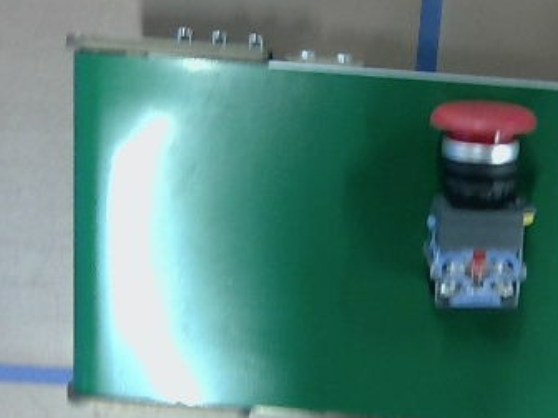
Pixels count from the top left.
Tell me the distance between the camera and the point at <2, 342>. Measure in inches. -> 16.5 inches
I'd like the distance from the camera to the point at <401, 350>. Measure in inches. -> 12.9 inches
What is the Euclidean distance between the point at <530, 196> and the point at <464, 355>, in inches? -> 2.9 inches
